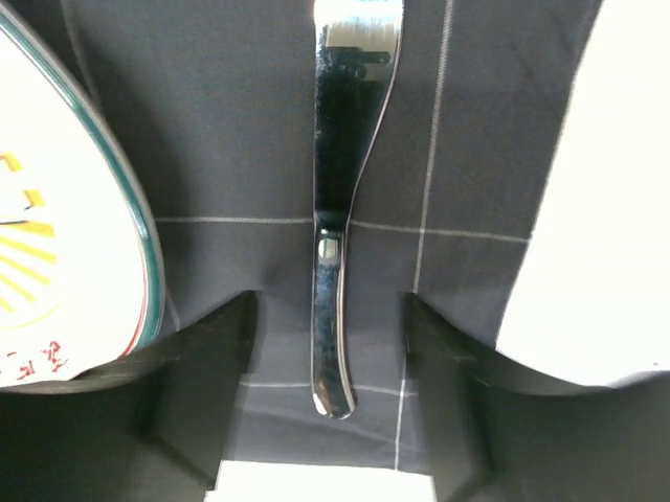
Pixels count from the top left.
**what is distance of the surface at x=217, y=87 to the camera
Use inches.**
4.6 in, roughly.

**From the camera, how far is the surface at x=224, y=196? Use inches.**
5.4 in.

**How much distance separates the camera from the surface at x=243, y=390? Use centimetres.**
19.5 cm from the camera.

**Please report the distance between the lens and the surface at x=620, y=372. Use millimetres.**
The camera is 182 mm from the surface at x=620, y=372.

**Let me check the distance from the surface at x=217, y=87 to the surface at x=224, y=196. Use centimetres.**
Somewhere around 3.6 cm.

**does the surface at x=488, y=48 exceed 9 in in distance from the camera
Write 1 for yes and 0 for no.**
0

